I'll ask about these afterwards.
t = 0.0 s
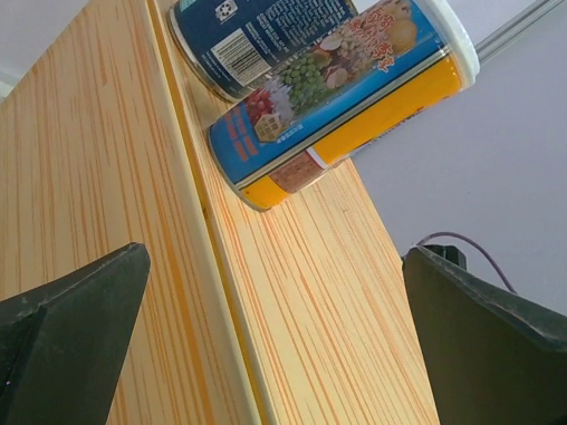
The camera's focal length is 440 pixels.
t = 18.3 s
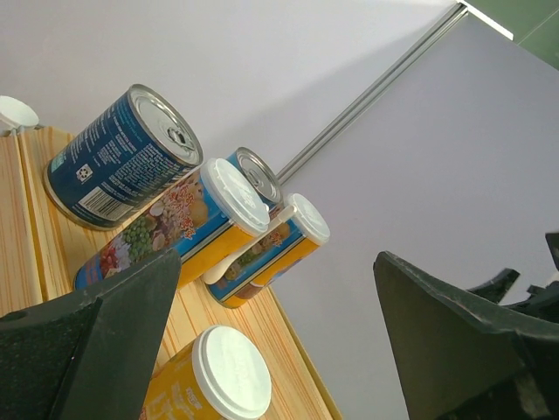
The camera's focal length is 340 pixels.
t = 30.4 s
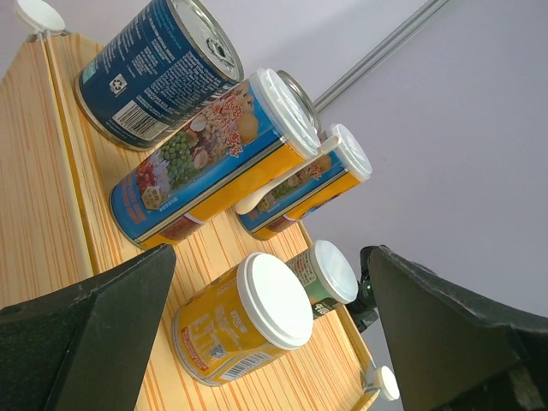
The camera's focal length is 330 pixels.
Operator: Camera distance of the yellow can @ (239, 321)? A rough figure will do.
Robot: 19 cm.
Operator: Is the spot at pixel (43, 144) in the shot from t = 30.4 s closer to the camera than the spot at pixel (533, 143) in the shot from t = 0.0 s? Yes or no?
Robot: Yes.
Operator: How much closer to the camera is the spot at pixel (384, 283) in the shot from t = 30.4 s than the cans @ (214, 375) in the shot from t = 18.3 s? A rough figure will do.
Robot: 7 cm.
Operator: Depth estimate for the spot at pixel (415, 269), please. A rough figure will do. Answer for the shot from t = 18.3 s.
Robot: 11 cm.
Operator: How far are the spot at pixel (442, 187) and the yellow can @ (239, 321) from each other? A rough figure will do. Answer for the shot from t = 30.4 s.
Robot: 77 cm.
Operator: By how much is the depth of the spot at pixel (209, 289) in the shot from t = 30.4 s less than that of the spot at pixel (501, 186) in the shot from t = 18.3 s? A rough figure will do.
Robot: 59 cm.
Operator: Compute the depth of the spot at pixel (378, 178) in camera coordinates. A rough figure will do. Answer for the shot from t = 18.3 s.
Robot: 94 cm.
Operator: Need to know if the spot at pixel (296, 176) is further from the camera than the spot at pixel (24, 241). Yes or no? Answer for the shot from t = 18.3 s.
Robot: Yes.
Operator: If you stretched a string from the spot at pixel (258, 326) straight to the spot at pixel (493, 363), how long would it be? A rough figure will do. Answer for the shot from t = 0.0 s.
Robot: 11 cm.
